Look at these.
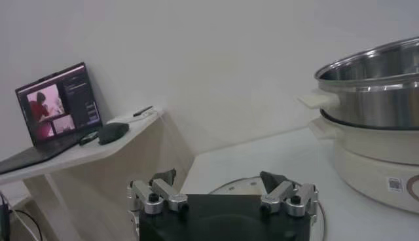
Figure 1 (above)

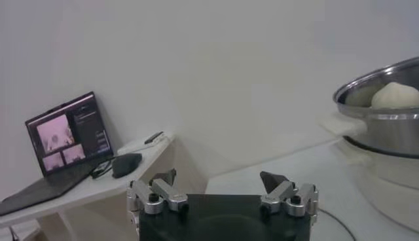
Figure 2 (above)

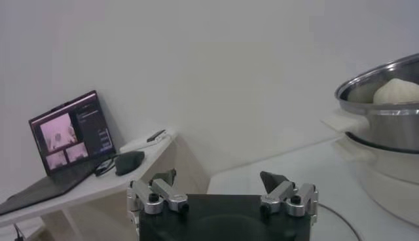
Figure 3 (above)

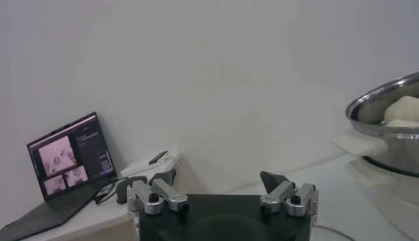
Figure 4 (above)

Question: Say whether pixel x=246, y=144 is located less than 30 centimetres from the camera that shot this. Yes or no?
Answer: No.

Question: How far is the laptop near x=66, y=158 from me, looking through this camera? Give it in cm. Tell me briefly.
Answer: Depth: 82.5 centimetres.

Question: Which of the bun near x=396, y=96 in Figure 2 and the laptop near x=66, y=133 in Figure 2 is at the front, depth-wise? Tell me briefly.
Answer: The bun is in front.

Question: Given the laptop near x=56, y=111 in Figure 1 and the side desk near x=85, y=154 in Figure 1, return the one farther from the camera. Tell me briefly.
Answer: The more distant is the laptop.

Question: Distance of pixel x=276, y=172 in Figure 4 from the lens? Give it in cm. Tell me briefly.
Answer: It's 72.9 centimetres away.

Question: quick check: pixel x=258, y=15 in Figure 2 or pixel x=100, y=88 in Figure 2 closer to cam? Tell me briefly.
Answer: Pixel x=258, y=15 in Figure 2 is in front.

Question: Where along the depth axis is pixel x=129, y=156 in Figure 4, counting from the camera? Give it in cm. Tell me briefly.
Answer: The camera is 81.0 centimetres from pixel x=129, y=156 in Figure 4.

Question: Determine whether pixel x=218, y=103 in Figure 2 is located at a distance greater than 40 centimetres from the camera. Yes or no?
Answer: Yes.

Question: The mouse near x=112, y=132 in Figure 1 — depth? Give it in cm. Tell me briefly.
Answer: Somewhere near 55.6 centimetres.

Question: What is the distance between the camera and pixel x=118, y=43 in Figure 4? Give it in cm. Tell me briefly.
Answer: Roughly 73.0 centimetres.

